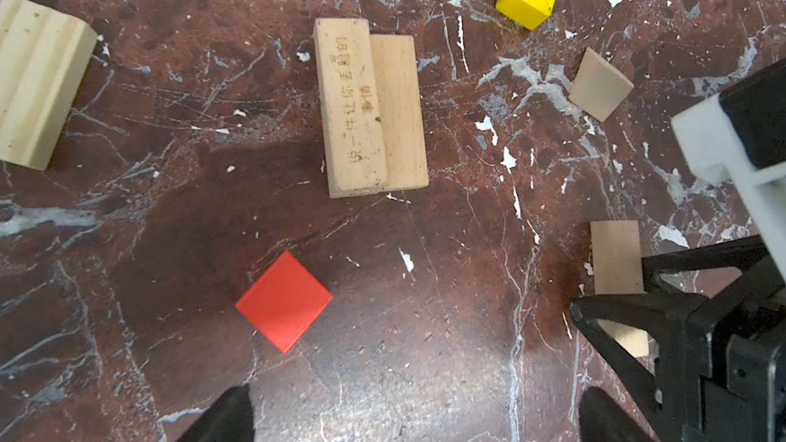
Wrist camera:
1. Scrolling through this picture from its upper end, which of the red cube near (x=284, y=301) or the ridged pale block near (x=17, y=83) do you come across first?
the ridged pale block
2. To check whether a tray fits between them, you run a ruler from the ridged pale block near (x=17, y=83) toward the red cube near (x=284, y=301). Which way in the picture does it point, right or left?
right
